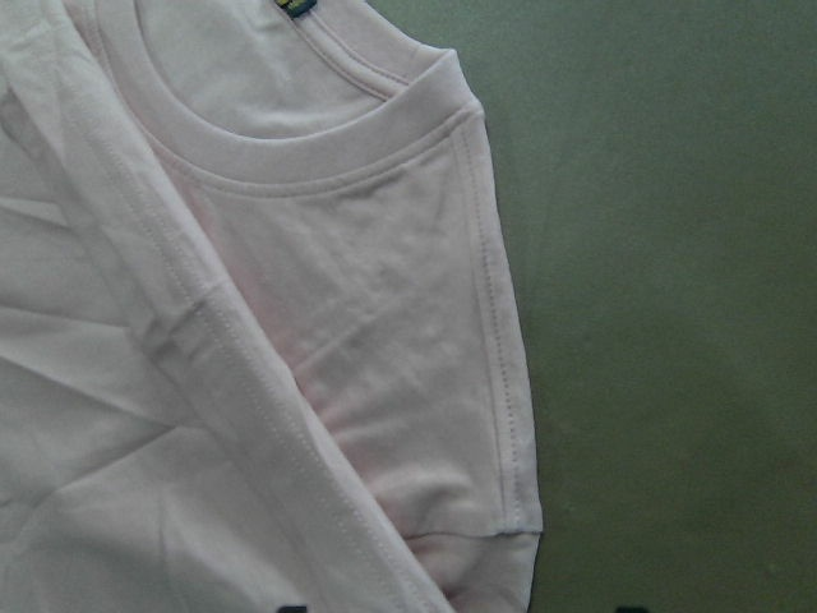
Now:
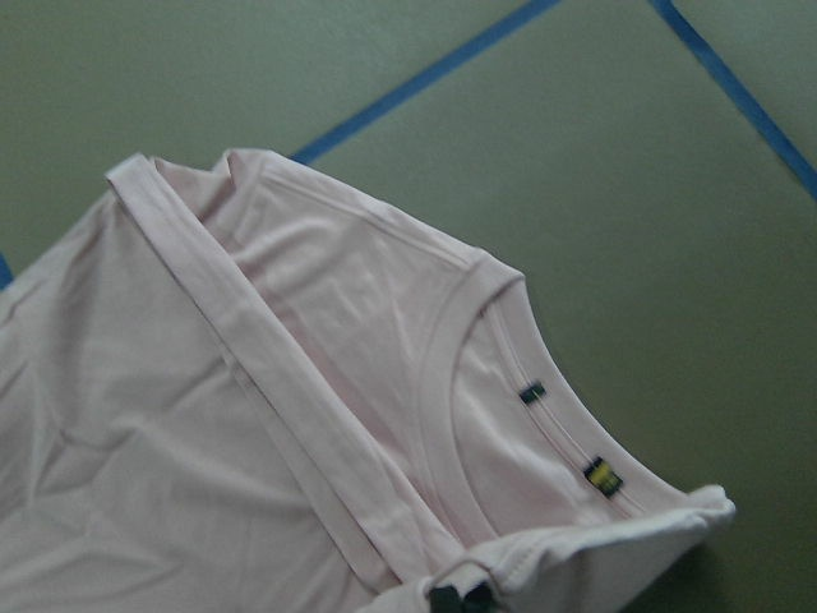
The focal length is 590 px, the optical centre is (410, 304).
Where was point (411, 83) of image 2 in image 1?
out of view
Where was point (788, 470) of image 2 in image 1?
out of view
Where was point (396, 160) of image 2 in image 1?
out of view
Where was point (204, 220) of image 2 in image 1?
out of view
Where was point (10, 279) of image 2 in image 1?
out of view
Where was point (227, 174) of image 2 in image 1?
out of view
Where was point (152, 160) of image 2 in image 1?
out of view
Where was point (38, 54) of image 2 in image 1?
out of view
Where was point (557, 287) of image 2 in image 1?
out of view
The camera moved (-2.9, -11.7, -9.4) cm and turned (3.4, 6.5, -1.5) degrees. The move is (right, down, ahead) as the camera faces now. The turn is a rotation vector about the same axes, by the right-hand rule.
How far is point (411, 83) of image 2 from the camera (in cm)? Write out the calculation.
In image 1: out of view, so can't triangulate
Depth by eye: about 33.3 cm
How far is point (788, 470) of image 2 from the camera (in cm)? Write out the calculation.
In image 1: out of view, so can't triangulate
Depth by eye: about 28.2 cm
